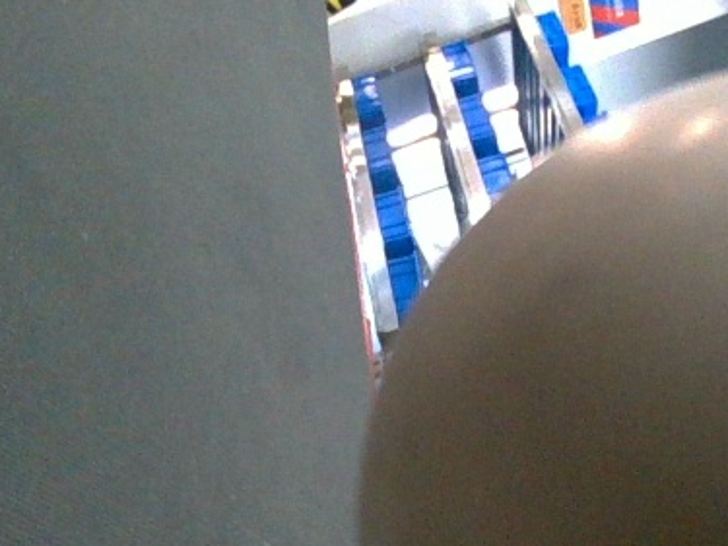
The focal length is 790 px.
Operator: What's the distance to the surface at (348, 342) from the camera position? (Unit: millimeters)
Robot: 800 mm
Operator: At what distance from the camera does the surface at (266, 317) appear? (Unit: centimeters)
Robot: 59.3 cm
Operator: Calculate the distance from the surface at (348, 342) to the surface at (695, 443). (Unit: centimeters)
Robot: 74.4 cm
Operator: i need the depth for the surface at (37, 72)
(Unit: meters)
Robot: 0.394 m
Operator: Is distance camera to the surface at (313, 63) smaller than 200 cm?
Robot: yes
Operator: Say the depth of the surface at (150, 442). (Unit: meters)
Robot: 0.376 m
